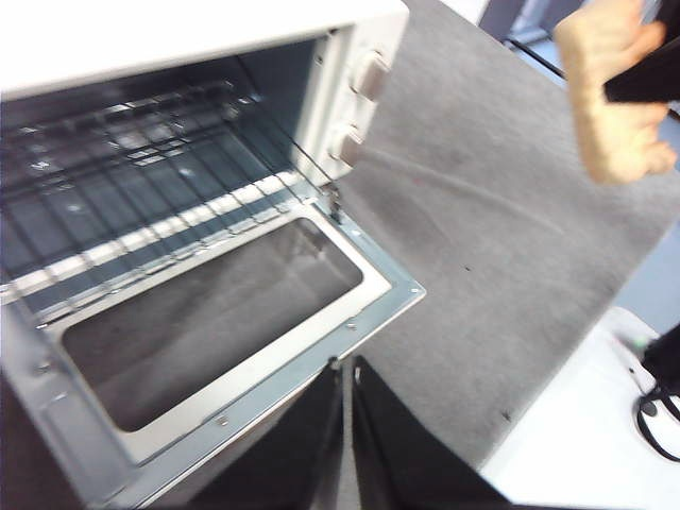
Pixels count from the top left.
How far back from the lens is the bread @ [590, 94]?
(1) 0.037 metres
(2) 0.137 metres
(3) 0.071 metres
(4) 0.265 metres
(4)

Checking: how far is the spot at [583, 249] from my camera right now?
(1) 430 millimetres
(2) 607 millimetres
(2)

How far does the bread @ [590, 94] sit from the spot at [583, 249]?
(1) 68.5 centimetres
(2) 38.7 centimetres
(2)

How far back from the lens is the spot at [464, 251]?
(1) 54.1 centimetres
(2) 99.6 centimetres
(1)

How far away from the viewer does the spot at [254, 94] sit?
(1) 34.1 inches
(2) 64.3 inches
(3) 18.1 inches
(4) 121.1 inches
(3)

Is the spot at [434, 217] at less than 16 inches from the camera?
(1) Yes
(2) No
(2)

